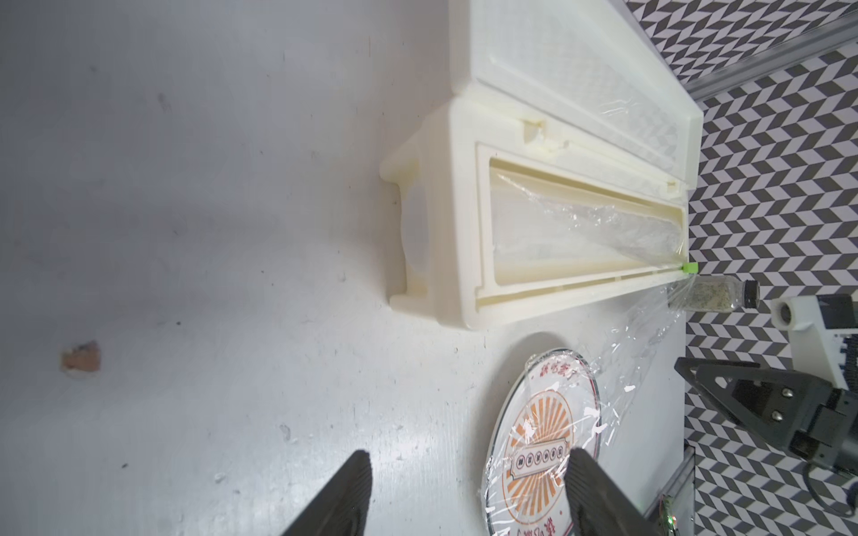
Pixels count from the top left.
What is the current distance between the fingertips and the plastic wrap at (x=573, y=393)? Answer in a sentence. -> The gap between the jaw tips and the plastic wrap at (x=573, y=393) is about 11.3 in.
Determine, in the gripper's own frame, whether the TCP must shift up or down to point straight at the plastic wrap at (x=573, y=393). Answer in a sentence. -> In the end effector's frame, pointing straight at the plastic wrap at (x=573, y=393) requires the gripper to move down.
